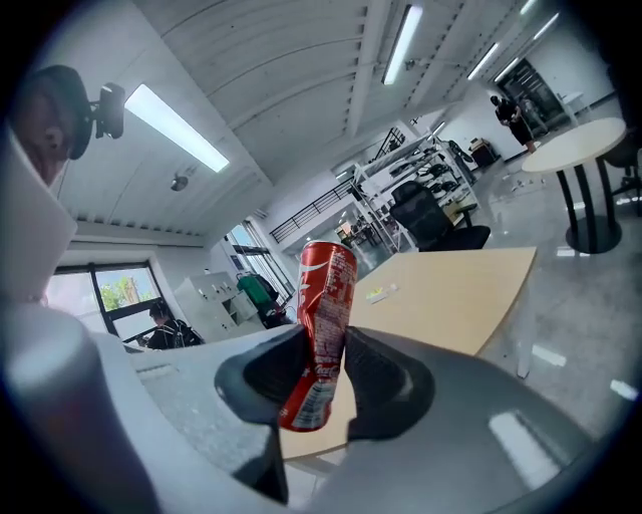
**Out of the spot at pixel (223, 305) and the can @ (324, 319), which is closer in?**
can @ (324, 319)

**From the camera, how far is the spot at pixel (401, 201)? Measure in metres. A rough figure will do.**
1.3

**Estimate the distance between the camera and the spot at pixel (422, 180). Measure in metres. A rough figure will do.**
2.2

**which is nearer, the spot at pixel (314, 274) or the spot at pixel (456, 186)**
spot at pixel (314, 274)

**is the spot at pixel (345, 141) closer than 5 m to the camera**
Yep.

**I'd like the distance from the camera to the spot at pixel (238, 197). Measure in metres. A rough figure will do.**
2.4

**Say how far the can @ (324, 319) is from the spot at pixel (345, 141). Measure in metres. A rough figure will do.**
3.3

